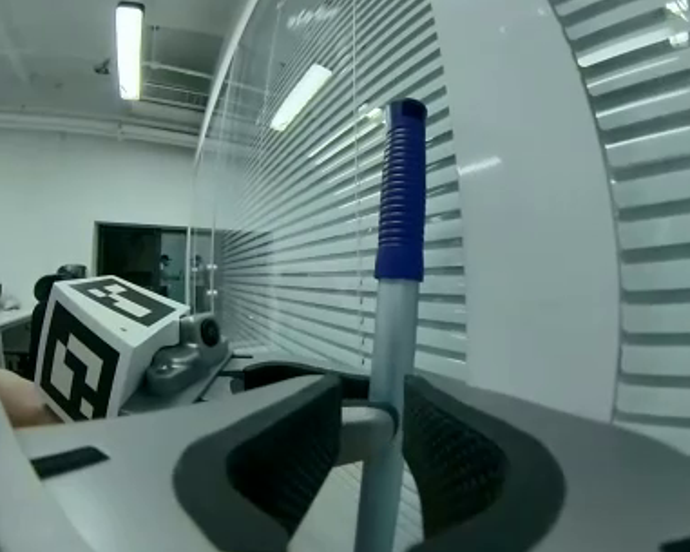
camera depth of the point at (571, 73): 155mm
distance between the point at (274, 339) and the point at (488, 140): 639mm
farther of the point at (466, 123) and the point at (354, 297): the point at (354, 297)
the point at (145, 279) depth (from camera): 3522mm
